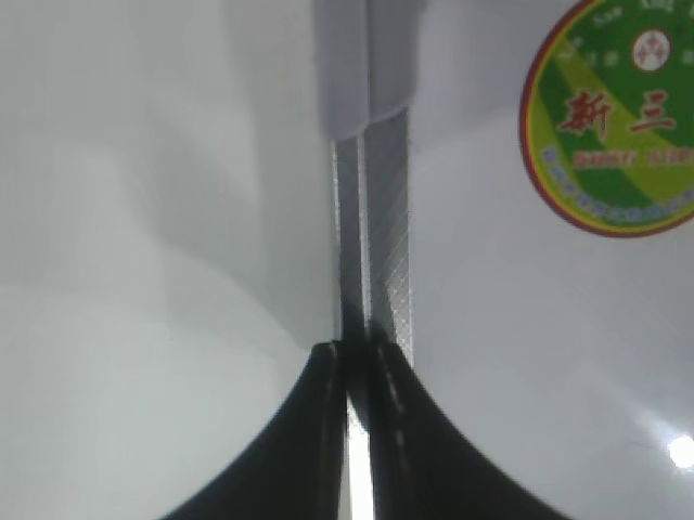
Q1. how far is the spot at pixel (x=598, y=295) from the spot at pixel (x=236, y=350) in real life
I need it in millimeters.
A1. 84

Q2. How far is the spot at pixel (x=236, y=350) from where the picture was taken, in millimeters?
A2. 123

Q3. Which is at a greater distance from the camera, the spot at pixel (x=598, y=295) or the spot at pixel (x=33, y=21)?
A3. spot at pixel (x=598, y=295)

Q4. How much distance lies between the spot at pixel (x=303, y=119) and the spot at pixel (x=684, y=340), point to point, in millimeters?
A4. 105

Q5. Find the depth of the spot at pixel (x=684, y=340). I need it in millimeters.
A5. 130

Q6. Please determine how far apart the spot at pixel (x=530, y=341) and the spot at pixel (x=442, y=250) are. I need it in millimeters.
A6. 32

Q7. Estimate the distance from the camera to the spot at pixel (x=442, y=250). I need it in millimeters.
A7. 117

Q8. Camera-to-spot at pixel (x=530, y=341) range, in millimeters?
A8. 127

